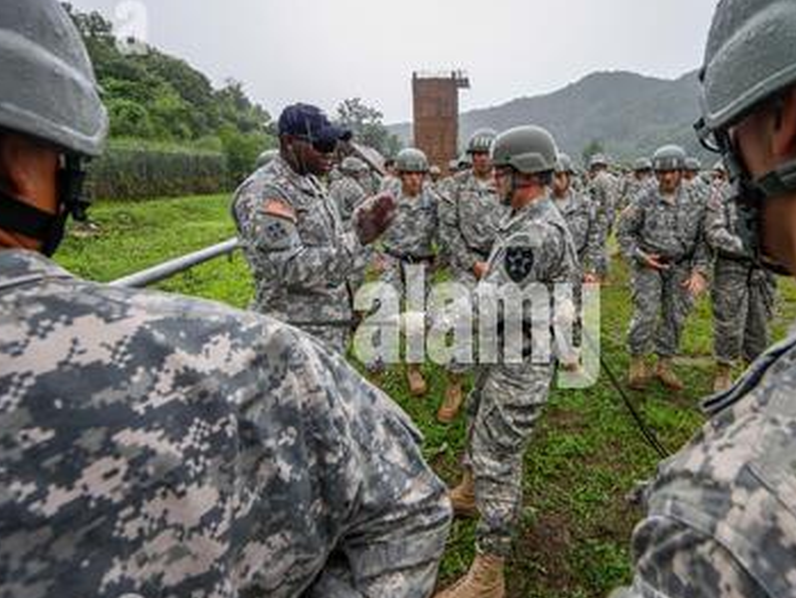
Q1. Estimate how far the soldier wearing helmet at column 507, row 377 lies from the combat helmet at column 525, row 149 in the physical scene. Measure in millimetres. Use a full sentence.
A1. The segment joining the combat helmet at column 525, row 149 and the soldier wearing helmet at column 507, row 377 has a length of 802 millimetres.

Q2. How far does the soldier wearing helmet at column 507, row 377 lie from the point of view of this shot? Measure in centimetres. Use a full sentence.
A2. From the lens, the soldier wearing helmet at column 507, row 377 is about 250.2 centimetres away.

